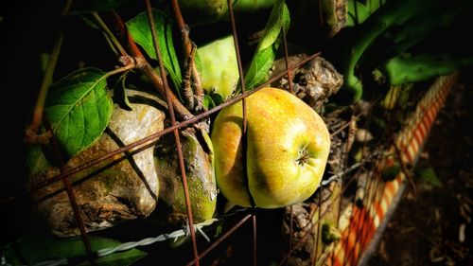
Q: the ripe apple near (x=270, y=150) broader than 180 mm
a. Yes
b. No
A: b
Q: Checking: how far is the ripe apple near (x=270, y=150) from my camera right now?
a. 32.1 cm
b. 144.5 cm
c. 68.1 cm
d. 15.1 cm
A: a
